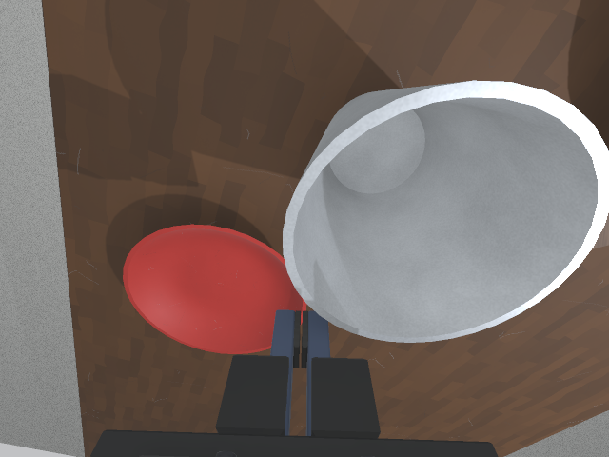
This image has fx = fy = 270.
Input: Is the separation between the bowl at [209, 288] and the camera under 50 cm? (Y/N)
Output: Y
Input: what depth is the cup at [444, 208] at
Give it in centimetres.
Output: About 12.8 cm.
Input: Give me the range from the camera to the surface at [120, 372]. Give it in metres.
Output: Around 0.301 m.
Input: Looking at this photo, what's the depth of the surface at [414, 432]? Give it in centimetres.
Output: Close to 34.9 cm.
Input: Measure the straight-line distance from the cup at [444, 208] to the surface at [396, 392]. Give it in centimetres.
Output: Somewhere around 25.5 cm.
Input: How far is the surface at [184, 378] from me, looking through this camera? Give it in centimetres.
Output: Around 30.1 cm.
